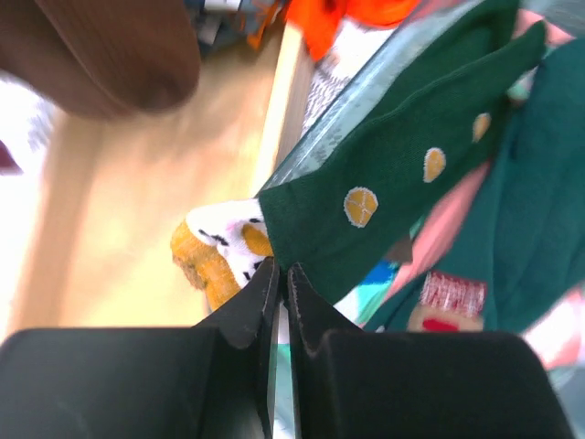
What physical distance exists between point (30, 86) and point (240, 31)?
0.162m

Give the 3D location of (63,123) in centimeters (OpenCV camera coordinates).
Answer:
(-21.8, -9.8, 34.9)

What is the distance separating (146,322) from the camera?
0.348m

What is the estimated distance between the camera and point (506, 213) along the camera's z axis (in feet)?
0.717

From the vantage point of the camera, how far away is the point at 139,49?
0.204 m

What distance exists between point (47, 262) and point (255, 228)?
1.035 feet

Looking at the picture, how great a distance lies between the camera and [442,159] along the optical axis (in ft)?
0.636

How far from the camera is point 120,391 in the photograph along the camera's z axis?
3.1cm

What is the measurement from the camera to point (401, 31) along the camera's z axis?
231mm

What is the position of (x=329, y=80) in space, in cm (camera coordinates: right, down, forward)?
(4.1, -13.1, 32.9)

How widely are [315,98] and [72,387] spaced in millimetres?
330

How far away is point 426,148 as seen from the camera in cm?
18.4

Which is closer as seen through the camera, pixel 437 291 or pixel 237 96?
pixel 437 291

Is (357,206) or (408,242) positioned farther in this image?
(408,242)

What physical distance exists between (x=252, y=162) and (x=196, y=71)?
0.104 m

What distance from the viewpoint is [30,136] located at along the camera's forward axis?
0.419 meters

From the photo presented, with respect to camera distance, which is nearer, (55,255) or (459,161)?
(459,161)
